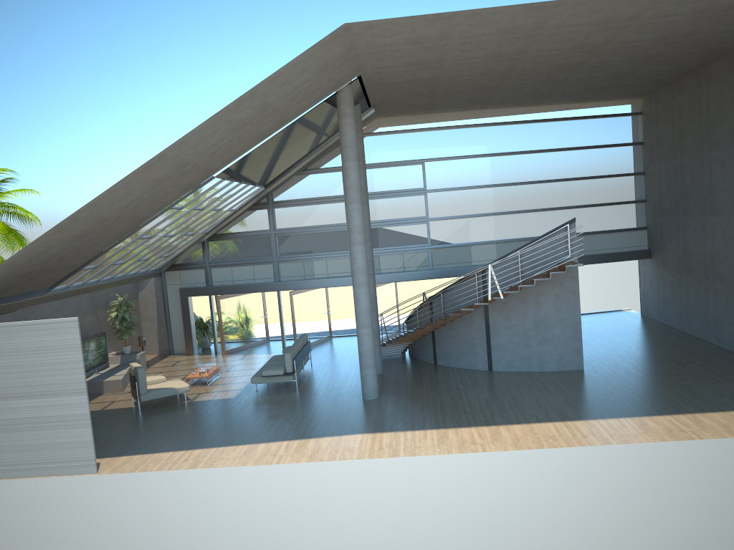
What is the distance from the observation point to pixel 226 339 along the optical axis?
2094 centimetres

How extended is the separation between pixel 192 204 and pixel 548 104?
11471 mm

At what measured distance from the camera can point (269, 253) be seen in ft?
67.8

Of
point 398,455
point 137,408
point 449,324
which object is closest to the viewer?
point 398,455

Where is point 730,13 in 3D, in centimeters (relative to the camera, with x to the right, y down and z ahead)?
(652, -470, 1142)

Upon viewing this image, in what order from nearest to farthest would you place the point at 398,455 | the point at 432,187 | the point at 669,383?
the point at 398,455 < the point at 669,383 < the point at 432,187

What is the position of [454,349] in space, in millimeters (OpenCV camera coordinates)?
(2250, 1935, 16422)

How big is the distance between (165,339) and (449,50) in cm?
1438

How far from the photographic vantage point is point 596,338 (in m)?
18.6

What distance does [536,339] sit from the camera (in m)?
15.3

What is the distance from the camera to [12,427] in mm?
11104

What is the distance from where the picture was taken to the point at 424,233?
2020 cm

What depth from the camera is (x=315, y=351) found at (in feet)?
66.4

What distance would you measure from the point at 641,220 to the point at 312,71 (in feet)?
45.7

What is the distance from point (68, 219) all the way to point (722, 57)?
14.8 meters

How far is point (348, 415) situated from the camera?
13224 mm

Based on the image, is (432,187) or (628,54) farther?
(432,187)

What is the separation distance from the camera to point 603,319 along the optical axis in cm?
2141

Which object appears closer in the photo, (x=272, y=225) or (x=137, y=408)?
(x=137, y=408)

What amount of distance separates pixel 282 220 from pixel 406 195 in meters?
4.08

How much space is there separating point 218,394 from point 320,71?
8.41 m

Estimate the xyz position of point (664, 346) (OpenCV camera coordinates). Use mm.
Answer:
(7908, 1894, 16877)

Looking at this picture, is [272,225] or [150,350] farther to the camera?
[150,350]
